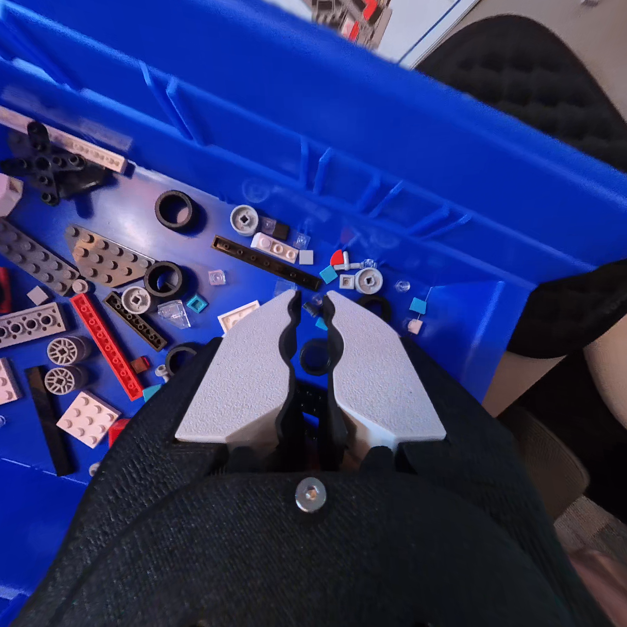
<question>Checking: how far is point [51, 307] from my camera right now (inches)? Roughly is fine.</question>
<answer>6 inches</answer>
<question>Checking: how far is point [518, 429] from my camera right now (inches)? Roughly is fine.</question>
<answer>10 inches</answer>
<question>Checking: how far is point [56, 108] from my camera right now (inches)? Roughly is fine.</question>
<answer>4 inches</answer>
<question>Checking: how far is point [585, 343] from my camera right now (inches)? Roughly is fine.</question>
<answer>6 inches</answer>
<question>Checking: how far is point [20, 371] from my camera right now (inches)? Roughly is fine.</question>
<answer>6 inches</answer>
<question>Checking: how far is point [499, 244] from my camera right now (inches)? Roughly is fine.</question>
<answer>3 inches</answer>
